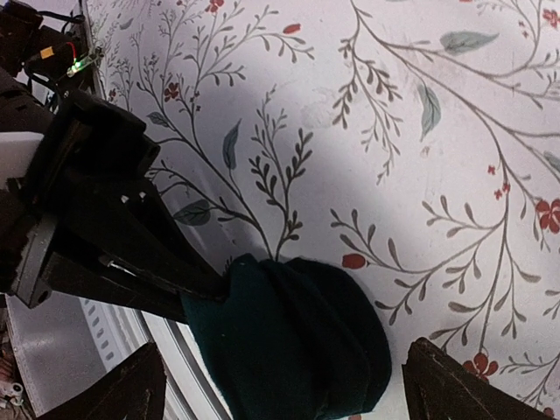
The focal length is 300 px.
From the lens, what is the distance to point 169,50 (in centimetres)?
20.2

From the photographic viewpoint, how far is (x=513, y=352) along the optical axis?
0.090 m

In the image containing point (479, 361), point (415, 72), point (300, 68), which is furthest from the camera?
point (300, 68)

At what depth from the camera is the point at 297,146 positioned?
0.144 m

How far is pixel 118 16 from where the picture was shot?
0.264 metres

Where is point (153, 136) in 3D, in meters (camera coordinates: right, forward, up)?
(-0.091, 0.196, 0.051)

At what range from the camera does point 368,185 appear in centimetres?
12.7

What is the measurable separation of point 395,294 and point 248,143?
0.105 metres

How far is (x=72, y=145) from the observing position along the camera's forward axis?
9.6 centimetres

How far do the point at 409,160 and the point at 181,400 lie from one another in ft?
0.656

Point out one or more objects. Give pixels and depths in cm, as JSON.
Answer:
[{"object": "socks", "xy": [297, 336], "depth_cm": 11.2}]

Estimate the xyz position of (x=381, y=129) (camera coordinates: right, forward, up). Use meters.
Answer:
(0.045, 0.126, 0.035)

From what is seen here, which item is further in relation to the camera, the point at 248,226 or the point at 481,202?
the point at 248,226

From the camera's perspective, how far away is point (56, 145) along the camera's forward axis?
3.63 inches

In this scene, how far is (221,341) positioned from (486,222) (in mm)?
116

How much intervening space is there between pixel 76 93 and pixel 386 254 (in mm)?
143

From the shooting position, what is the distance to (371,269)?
0.123 meters

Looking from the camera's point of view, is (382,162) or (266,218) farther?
(266,218)
